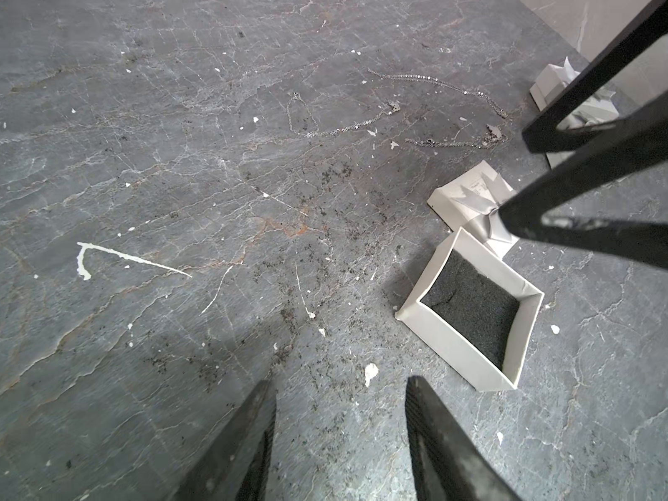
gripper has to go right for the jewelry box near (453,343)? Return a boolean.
True
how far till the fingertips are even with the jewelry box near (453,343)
Approximately 6.4 centimetres
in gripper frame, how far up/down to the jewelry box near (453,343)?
4.3 centimetres down
